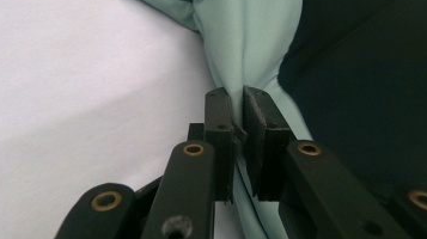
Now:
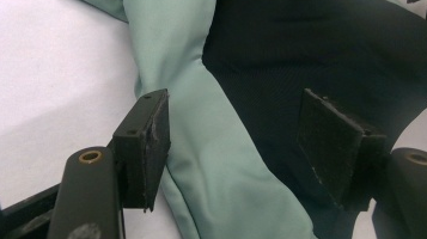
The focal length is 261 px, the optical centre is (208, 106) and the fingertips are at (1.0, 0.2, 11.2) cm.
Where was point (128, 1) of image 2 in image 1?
[203, 11]
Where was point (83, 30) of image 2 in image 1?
[147, 35]
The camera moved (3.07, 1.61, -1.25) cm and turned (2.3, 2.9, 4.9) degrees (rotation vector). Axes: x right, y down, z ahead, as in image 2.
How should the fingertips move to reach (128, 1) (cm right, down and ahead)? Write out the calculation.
Same point in image 1: (203, 11)
Lens distortion: small
Without the rotation = (203, 11) rotated by (-2.3, -2.9, -4.9) degrees = (182, 24)
Disparity in x = 182 - 128 = 54 px
Pixels from centre = 182 - 208 = -26 px
Depth = (focal length · move right - pixels from centre · move ahead) / disparity = (261 · 3.07 - (-26) · (-1.25)) / 54 = (801.27 - 32.5) / 54 = 768.77 / 54 = 14.2 cm
Right of the camera = (x - centre x) · depth / focal length = (128 - 208) · 14.2 / 261 = -4.4 cm
Down from the camera = (y - centre y) · depth / focal length = (1 - 106) · 14.2 / 261 = -5.7 cm
Offset = (right, down, depth) - fingertips = (-4.4, -5.7, 14.2) - (1.0, 0.2, 11.2) = (-5.4, -5.9, 3.0) cm
Is that point where the fingertips would close? no
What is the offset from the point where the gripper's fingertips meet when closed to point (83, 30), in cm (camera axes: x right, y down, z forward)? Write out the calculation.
Same point in image 1: (147, 35)
Lens distortion: small
Without the rotation = (147, 35) rotated by (-2.3, -2.9, -4.9) degrees = (128, 51)
Disparity in x = 128 - 83 = 45 px
Pixels from centre = 128 - 208 = -80 px
Depth = (focal length · move right - pixels from centre · move ahead) / disparity = (261 · 3.07 - (-80) · (-1.25)) / 45 = (801.27 - 100) / 45 = 701.27 / 45 = 15.6 cm
Right of the camera = (x - centre x) · depth / focal length = (83 - 208) · 15.6 / 261 = -7.5 cm
Down from the camera = (y - centre y) · depth / focal length = (30 - 106) · 15.6 / 261 = -4.5 cm
Offset = (right, down, depth) - fingertips = (-7.5, -4.5, 15.6) - (1.0, 0.2, 11.2) = (-8.5, -4.7, 4.4) cm
Is that point where the fingertips would close? no
